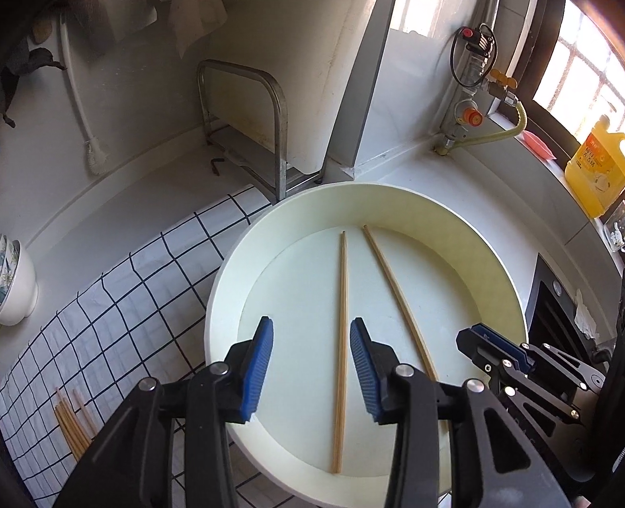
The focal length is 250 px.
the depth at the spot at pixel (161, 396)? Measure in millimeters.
62 mm
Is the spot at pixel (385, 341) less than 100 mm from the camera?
no
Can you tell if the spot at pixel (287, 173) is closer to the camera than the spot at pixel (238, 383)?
no
